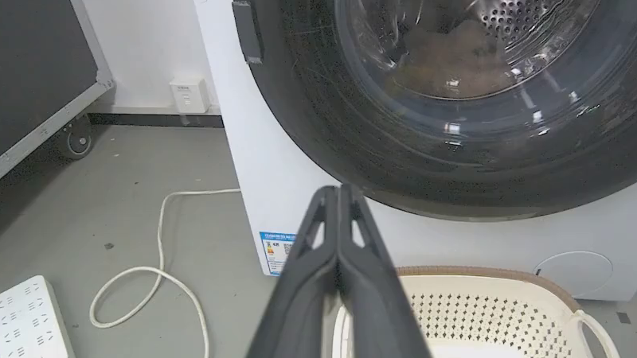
At what distance from the camera does pixel x=354, y=86 appear? No need to be exact.
=> 45 cm
At what distance from the camera does pixel x=74, y=127 appear? No need to be exact.
=> 112 cm
At what distance from the camera does pixel x=177, y=87 appear? No need to be exact.
=> 114 cm
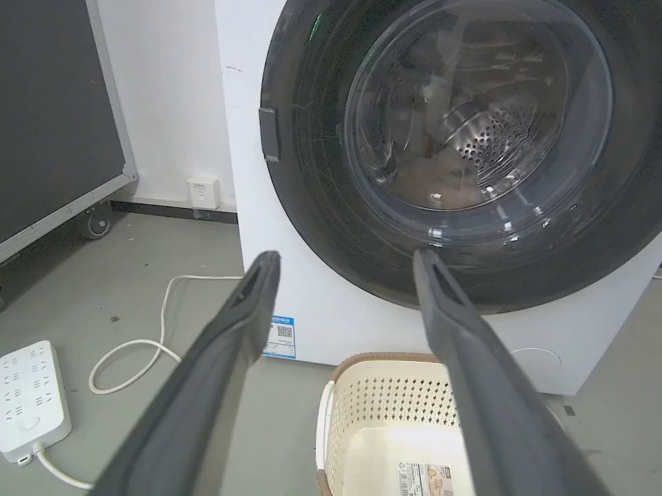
At what distance from the camera does pixel x=132, y=160 appear? No need to be exact.
=> 114 cm
At what distance from the camera does pixel x=481, y=184 appear? No need to be exact.
=> 45 cm
At what distance from the camera does pixel x=116, y=69 appear? No need to be exact.
=> 100 cm
